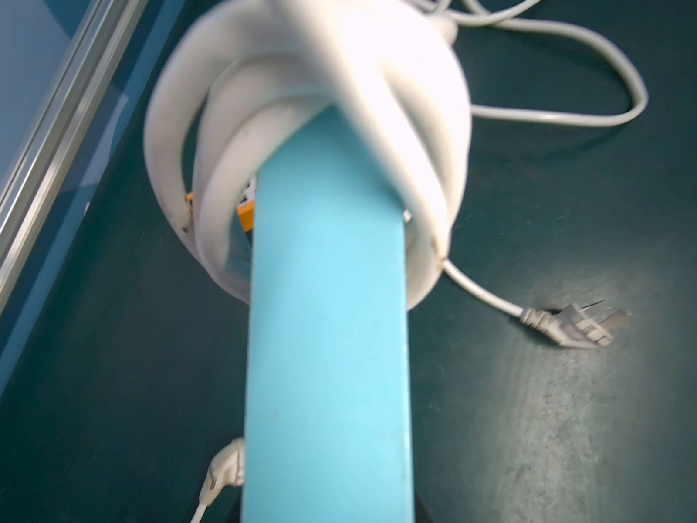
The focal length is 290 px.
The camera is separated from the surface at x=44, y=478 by 26.7 cm.
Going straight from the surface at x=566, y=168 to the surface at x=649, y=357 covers 15.8 cm.
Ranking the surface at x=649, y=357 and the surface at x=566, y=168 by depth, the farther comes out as the surface at x=566, y=168.
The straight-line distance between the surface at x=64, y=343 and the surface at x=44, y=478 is 13.1 cm.
